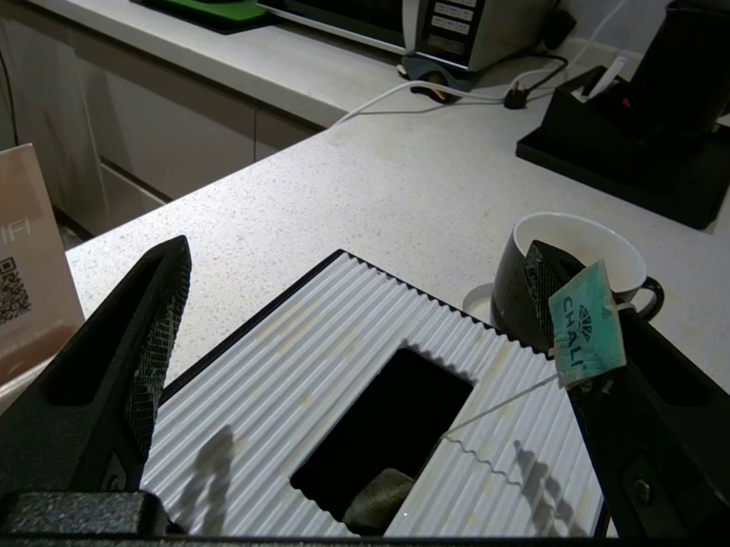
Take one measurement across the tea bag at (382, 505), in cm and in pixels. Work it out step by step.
Physical size ≈ 1.2 cm
Edges: (360, 491), (395, 513)
Size in the image = √((395 - 360)² + (513 - 491)²) = 41 px
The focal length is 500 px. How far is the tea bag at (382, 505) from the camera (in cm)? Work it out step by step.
Depth = focal length × physical size / size in the image = 500 × 1.2 / 41 = 14.6 cm
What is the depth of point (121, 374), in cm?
8.2
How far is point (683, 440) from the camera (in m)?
0.075
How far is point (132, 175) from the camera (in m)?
1.279
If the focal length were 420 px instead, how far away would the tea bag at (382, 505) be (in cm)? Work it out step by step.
Depth = focal length × physical size / size in the image = 420 × 1.2 / 41 = 12.3 cm
